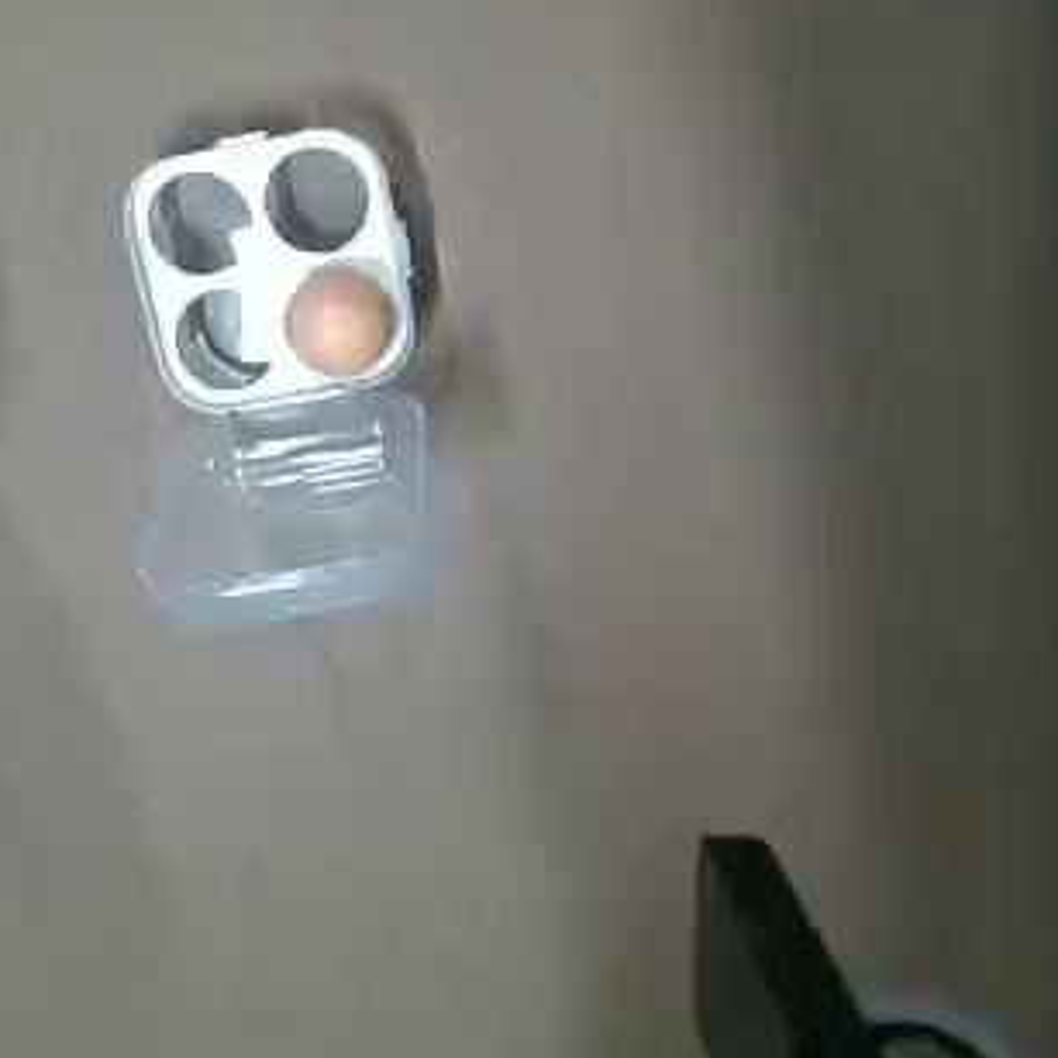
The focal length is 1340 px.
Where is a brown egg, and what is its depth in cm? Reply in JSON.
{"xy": [336, 315], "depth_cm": 49.7}
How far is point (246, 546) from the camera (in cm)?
47.3
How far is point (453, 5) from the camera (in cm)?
51.6
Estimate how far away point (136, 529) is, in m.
0.583
